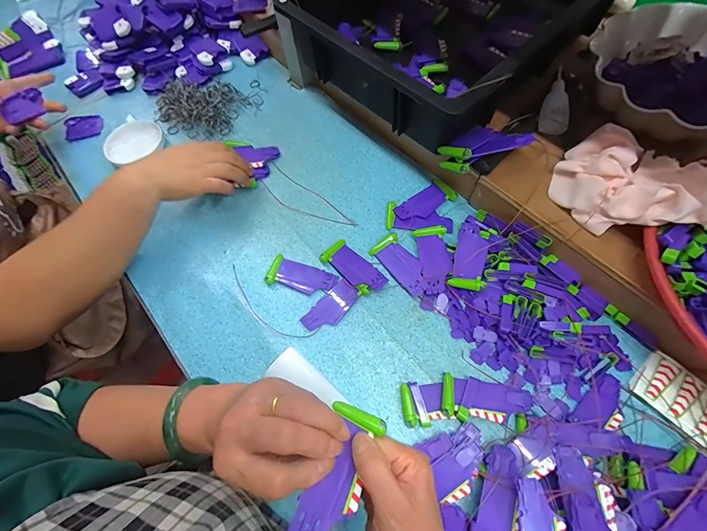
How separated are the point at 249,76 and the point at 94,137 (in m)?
0.296

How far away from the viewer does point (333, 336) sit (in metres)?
0.404

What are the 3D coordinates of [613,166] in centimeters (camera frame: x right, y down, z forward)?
(27.9, -10.7, 35.8)

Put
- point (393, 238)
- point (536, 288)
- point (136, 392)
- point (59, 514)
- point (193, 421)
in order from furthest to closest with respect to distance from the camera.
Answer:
point (393, 238) → point (536, 288) → point (136, 392) → point (193, 421) → point (59, 514)

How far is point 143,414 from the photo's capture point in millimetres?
325

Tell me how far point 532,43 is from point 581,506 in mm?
456

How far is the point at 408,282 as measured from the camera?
412 millimetres

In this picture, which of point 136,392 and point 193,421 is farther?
point 136,392

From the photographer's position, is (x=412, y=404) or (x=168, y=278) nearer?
(x=412, y=404)

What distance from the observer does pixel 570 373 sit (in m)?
0.366

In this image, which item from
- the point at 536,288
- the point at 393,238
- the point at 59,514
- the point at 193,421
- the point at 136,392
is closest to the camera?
the point at 59,514

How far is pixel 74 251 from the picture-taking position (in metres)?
0.383

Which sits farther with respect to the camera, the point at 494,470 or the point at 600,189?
the point at 600,189

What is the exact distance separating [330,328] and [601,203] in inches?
12.91

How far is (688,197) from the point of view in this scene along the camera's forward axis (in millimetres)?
312

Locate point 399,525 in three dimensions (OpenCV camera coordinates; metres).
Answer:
(0.028, 0.162, 0.208)

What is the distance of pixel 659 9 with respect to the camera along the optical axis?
0.446 meters

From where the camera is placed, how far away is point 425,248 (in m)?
0.432

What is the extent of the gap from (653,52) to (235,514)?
684mm

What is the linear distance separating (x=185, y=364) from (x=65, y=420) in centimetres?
11.9

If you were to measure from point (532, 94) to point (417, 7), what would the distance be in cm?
24.0

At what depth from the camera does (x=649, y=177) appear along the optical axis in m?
0.354

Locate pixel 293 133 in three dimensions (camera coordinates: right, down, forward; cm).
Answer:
(-9.8, -21.8, 54.9)
